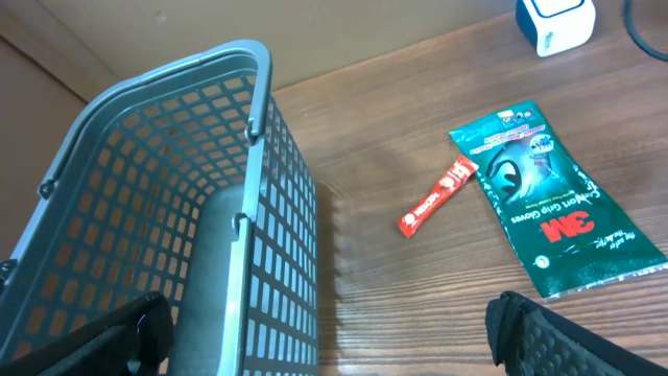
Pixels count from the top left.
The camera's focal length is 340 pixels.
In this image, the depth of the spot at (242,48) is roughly 41.2 cm.
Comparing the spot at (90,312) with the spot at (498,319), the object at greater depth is the spot at (90,312).
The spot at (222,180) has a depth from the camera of 64.8 cm.
